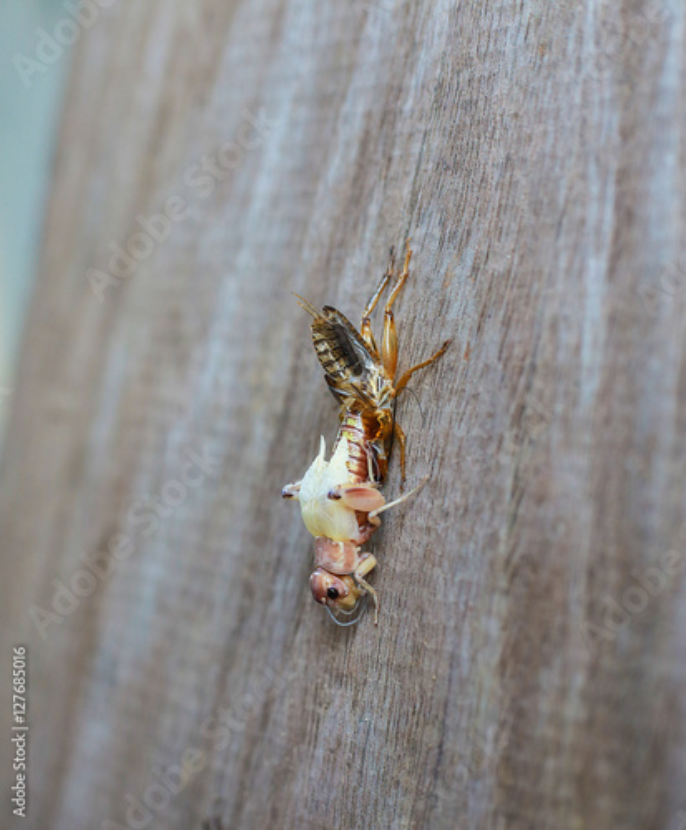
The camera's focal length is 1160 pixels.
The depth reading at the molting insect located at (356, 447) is 12.6 centimeters.
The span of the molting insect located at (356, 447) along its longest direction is 4.0 centimeters.
